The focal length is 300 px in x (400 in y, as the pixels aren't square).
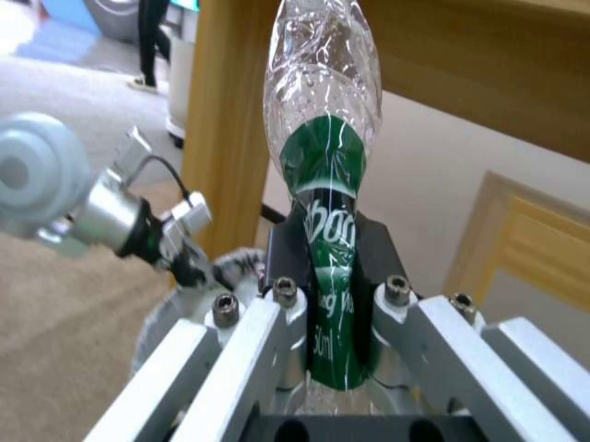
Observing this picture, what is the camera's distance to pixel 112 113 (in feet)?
7.300

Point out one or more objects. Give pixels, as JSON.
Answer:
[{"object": "bottle", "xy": [322, 153]}]

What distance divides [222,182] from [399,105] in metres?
0.677

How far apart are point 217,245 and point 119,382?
0.366 m

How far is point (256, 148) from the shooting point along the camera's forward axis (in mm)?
954

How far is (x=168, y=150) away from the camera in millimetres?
1886

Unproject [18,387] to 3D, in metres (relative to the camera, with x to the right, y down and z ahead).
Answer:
(-0.534, 0.242, 0.574)

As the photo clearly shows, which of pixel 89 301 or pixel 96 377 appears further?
pixel 89 301

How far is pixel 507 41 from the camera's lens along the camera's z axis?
2.271ft

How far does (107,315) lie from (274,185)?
81.4cm

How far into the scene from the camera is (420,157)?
109.0cm

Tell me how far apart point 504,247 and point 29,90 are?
2787mm

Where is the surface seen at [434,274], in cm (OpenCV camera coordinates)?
(52.5, 15.7, 113.5)

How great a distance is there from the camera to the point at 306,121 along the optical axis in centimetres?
11.8

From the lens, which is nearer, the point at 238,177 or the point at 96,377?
the point at 96,377

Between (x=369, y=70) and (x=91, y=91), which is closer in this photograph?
(x=369, y=70)

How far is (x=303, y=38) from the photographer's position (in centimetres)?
12.7

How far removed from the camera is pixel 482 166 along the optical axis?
100.3cm
